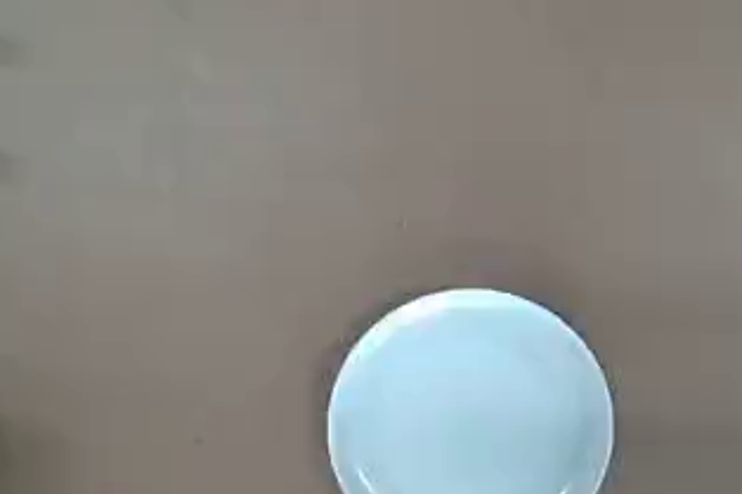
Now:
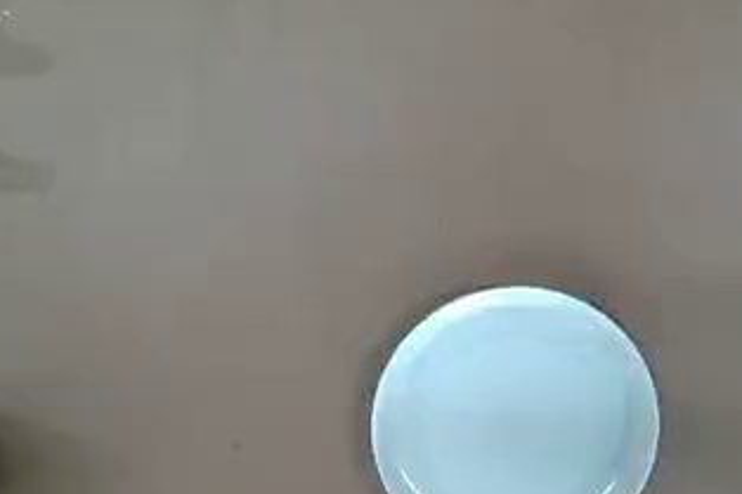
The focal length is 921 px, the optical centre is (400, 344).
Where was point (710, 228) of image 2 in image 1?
[670, 236]
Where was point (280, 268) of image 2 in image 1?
[241, 265]
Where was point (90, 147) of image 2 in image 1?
[56, 140]
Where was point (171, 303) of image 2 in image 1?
[133, 297]
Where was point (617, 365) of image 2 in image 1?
[573, 370]
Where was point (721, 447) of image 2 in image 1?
[678, 455]
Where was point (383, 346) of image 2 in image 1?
[342, 346]
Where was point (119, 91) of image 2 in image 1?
[85, 84]
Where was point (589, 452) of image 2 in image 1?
[545, 456]
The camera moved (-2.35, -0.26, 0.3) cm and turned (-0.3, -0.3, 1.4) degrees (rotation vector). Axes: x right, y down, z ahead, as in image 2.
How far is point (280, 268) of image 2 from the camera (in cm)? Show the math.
In image 1: (241, 265)
Lens distortion: small
With the camera's turn undone = (241, 265) rotated by (0.3, 0.3, -1.4) degrees = (244, 264)
Disparity in x = 244 - 280 = -36 px
Pixels from centre = 244 - 400 = -156 px
Depth = (focal length * move right - pixels from centre * move ahead) / disparity = (921 * (-2.35) - (-156) * 0.3) / (-36) = (-2164.35 - (-46.8)) / (-36) = -2117.55 / (-36) = 58.8 cm
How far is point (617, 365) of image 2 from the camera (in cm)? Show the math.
In image 1: (573, 370)
Lens distortion: small
With the camera's turn undone = (573, 370) rotated by (0.3, 0.3, -1.4) degrees = (579, 361)
Disparity in x = 579 - 617 = -38 px
Pixels from centre = 579 - 400 = 179 px
Depth = (focal length * move right - pixels from centre * move ahead) / disparity = (921 * (-2.35) - 179 * 0.3) / (-38) = (-2164.35 - 53.7) / (-38) = -2218.05 / (-38) = 58.4 cm
